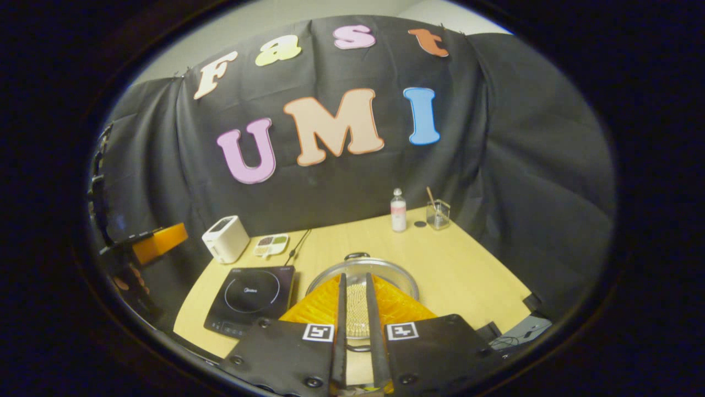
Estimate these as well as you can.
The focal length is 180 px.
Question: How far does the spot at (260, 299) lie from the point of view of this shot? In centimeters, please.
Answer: 37.6cm

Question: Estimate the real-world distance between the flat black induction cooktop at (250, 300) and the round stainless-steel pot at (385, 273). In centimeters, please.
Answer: 40.3cm

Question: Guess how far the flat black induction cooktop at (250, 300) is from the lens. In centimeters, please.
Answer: 36.8cm

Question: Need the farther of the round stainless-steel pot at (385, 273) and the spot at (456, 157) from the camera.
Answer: The spot at (456, 157)

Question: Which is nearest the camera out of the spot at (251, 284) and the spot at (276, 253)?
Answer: The spot at (251, 284)

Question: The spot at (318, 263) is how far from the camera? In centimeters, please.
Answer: 59.7cm

